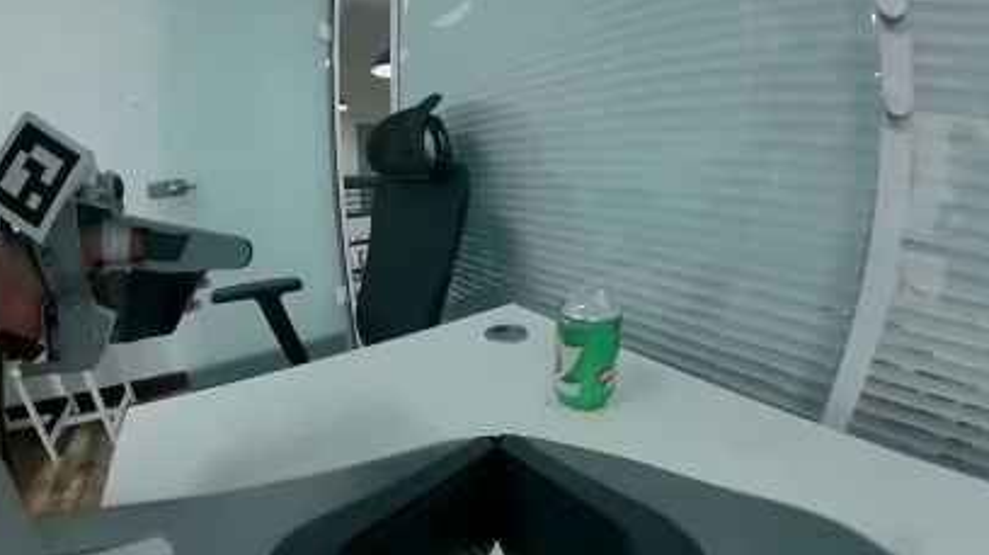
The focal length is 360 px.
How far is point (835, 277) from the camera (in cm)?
31.5
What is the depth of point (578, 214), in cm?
59.3
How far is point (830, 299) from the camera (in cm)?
32.2
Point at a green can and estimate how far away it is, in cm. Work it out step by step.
Position in the image: (587, 352)
Endpoints: (553, 347), (618, 353)
Apparent size = sqrt((618 - 553)^2 + (353 - 347)^2) = 65 px
Actual size: about 6.3 cm
Distance from the camera = focal length * actual size / apparent size = 360 * 6.3 / 65 = 34.9 cm
